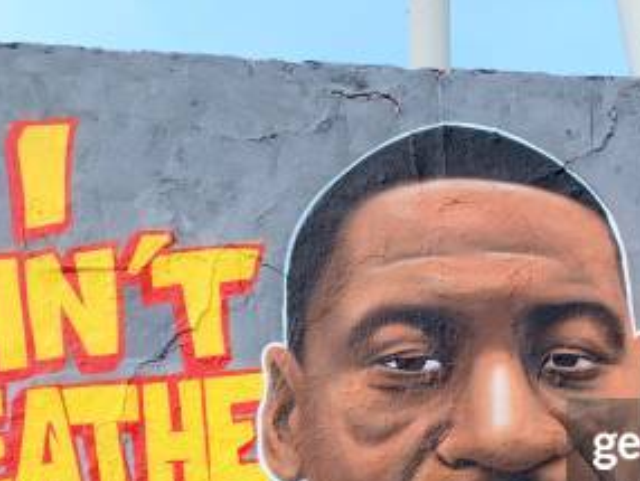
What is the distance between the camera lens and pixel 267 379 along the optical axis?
576 centimetres

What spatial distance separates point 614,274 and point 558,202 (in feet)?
1.14

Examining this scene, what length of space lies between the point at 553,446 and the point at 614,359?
1.38 feet

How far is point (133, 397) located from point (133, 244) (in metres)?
0.55

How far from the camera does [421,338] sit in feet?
19.0

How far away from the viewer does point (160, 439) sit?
224 inches

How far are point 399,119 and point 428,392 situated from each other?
1.03m

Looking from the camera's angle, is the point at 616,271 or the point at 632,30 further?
the point at 632,30

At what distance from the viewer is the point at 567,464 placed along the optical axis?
5800mm

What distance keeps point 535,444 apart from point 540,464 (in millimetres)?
78

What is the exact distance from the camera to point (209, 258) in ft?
19.1

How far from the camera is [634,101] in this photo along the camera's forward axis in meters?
6.10

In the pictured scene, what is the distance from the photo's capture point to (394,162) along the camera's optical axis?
5924 millimetres

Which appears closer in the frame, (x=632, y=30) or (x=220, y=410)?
(x=220, y=410)

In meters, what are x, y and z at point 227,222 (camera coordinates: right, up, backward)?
(-0.34, 0.06, -5.84)

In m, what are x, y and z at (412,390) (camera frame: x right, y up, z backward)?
(0.34, -0.55, -5.77)

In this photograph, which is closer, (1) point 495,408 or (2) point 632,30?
(1) point 495,408

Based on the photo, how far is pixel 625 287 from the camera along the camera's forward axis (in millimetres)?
5964

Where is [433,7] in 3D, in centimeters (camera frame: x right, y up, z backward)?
(113, 233, -1581)

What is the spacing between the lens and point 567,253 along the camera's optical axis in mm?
5947

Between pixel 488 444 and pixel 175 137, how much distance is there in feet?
5.29
